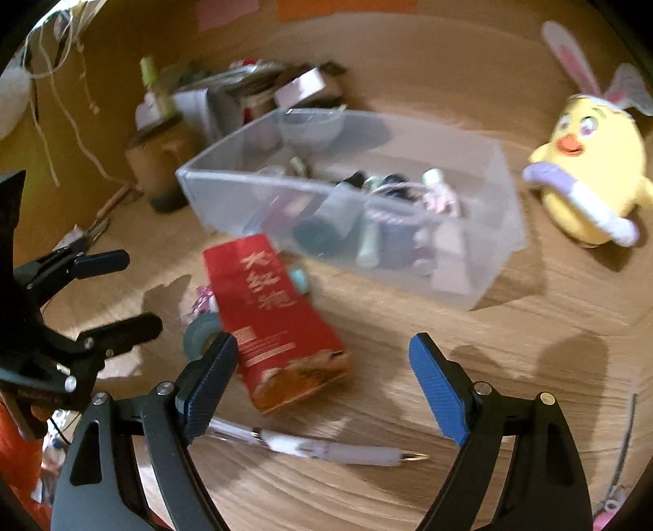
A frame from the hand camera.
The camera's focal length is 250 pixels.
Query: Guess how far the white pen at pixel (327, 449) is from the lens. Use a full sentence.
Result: The white pen at pixel (327, 449) appears at a camera distance of 10.5cm.
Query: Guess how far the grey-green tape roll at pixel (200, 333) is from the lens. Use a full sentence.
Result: The grey-green tape roll at pixel (200, 333) appears at a camera distance of 15.3cm.
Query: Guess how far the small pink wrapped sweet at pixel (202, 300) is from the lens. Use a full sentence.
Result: The small pink wrapped sweet at pixel (202, 300) appears at a camera distance of 17.9cm.
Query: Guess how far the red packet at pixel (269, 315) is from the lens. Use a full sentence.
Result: The red packet at pixel (269, 315) appears at a camera distance of 14.2cm.
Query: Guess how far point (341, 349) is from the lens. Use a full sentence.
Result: Point (341, 349) appears at a camera distance of 12.7cm.
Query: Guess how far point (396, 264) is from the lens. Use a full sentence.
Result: Point (396, 264) appears at a camera distance of 15.7cm.
